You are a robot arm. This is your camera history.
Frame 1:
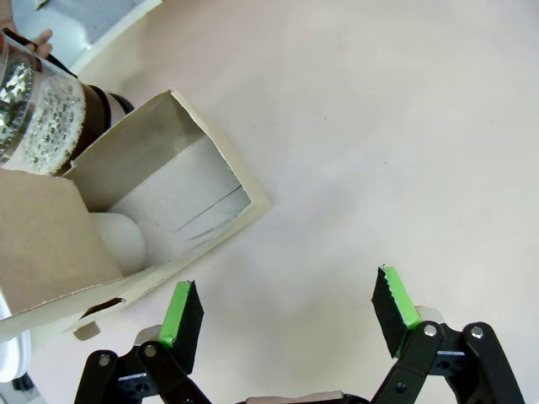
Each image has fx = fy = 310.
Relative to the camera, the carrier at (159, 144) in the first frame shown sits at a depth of 219 mm.
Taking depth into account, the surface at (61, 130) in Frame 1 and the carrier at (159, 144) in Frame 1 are 77 mm apart.
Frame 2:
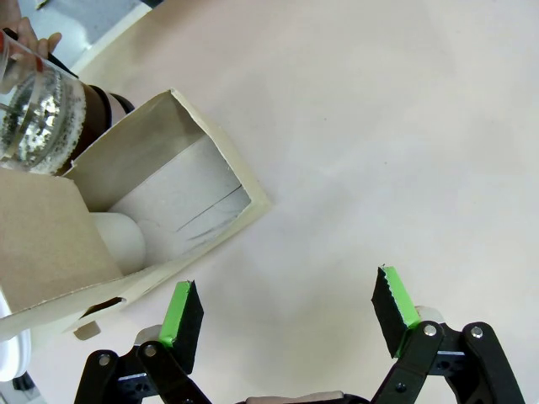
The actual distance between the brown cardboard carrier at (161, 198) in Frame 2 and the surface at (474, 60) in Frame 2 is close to 321 mm.
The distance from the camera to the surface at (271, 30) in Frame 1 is 251 mm.
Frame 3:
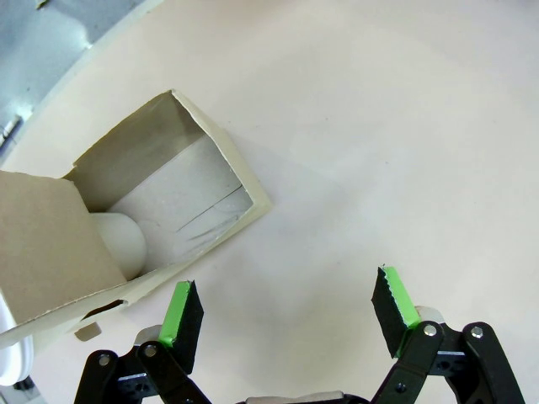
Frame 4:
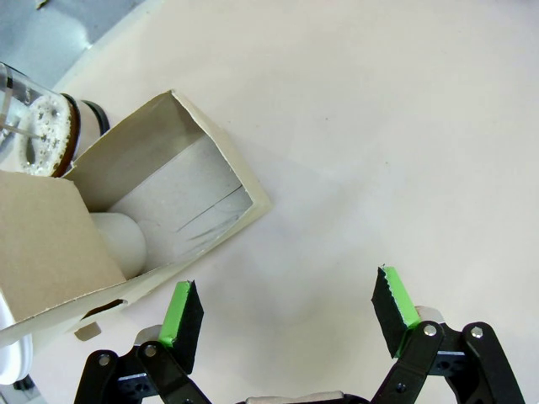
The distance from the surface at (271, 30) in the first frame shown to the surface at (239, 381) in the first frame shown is 318 mm.
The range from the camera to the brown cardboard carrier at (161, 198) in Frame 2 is 257 mm.
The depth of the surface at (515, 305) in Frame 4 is 206 mm.
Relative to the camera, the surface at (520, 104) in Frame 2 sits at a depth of 213 mm.
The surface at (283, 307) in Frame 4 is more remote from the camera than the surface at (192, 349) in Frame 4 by 120 mm.
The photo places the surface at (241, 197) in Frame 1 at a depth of 246 mm.
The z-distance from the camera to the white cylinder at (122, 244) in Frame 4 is 218 mm.
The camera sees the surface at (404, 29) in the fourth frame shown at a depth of 233 mm.
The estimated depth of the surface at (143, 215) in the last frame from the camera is 258 mm.
